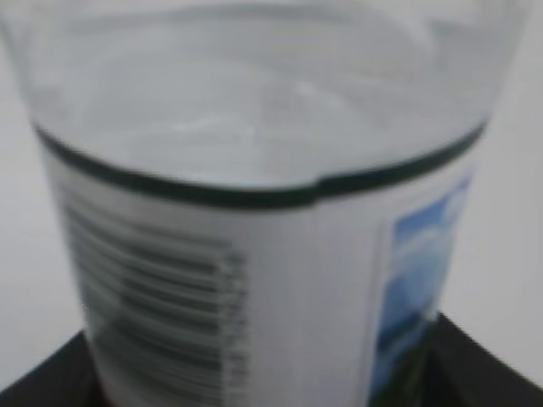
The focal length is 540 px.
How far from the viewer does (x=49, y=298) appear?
388 mm

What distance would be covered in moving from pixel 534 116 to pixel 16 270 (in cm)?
37.7

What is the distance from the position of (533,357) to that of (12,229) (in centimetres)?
39.5

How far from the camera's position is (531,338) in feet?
1.25

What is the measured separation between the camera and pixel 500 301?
39.3 centimetres

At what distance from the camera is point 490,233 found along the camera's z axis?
0.39m

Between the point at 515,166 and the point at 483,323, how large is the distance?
11.6 cm

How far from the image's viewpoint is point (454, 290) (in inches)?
16.35

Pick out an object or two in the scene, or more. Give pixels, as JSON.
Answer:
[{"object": "bottle", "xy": [247, 274]}]

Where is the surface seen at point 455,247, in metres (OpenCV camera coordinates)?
(0.138, 0.033, 0.410)

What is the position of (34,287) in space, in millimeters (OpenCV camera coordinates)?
(-168, 60, 391)

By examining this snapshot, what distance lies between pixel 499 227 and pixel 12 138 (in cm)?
44.4

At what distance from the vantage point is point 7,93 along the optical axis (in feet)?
1.95

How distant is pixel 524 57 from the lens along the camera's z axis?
0.37 metres

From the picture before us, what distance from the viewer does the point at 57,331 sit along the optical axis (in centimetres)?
36.9
